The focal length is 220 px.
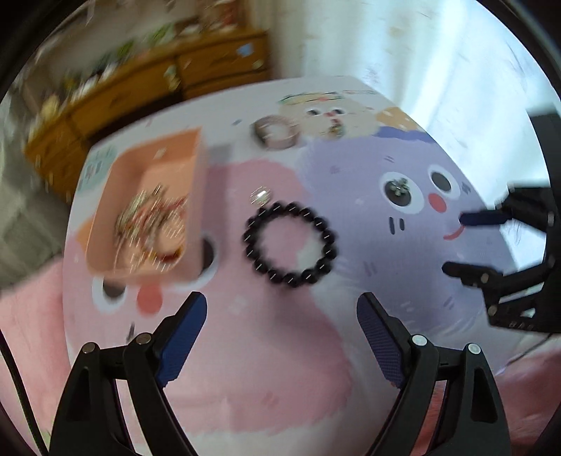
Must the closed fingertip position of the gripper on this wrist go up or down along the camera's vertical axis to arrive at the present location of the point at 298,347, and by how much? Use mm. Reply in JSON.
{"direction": "down", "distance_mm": 58}

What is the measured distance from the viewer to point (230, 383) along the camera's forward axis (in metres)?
0.15

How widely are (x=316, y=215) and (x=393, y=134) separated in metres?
0.23

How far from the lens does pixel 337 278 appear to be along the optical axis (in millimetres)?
193

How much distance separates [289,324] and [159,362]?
0.13m

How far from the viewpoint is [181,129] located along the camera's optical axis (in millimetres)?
305

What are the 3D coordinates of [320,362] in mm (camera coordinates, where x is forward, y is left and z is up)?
(160, -36, -107)

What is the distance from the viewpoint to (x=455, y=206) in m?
0.23

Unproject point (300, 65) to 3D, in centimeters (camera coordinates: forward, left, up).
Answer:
(46.5, -6.0, 48.5)

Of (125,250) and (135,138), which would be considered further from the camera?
(135,138)

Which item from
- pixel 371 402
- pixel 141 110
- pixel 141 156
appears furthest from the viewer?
pixel 141 110

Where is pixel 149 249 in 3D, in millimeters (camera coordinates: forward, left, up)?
(202, 140, -13)

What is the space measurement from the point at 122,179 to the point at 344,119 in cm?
34.8

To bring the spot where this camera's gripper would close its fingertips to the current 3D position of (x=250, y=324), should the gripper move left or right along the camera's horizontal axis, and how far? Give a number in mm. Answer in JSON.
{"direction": "left", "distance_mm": 25}

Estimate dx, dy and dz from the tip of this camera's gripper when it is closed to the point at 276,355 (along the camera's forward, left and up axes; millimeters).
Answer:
(34, 2, -65)

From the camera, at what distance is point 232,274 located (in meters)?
0.20

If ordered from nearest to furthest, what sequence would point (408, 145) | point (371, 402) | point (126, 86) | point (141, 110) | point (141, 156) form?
1. point (371, 402)
2. point (141, 156)
3. point (408, 145)
4. point (126, 86)
5. point (141, 110)

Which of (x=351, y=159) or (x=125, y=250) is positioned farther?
(x=351, y=159)

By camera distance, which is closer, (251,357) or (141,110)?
(251,357)

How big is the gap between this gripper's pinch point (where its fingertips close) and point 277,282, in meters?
0.06

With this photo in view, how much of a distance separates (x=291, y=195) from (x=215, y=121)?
0.658 feet

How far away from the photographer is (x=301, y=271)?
19.7cm

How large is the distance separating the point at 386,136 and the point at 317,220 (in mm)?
213

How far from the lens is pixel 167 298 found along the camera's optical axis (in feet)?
0.61

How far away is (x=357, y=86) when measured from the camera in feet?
1.24

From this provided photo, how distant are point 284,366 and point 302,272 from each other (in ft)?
0.28

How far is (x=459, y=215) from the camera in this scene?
0.22m
